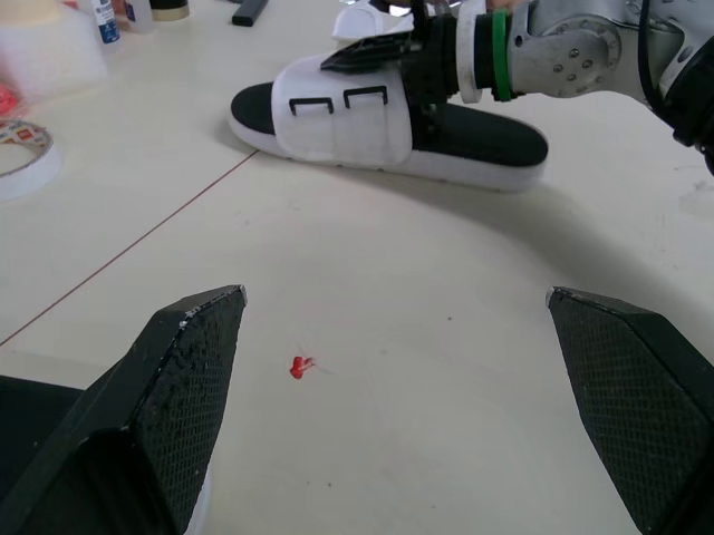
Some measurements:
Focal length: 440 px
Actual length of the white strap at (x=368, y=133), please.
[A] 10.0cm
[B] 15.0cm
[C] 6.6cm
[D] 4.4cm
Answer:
[A]
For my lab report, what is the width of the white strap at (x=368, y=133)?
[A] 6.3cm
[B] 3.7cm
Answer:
[A]
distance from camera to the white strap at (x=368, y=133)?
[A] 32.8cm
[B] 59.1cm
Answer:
[A]
